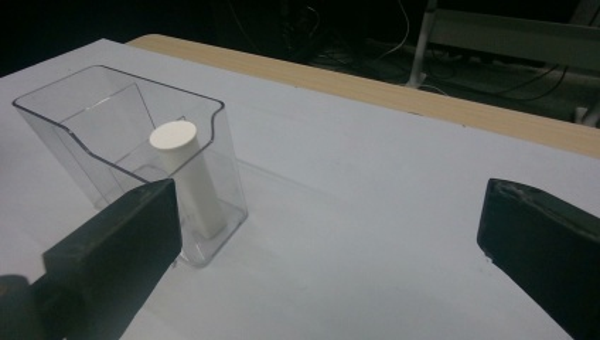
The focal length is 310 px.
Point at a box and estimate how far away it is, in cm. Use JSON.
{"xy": [133, 150], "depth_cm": 25.9}
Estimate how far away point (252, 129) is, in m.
0.328
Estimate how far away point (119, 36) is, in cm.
107.2
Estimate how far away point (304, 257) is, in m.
0.216
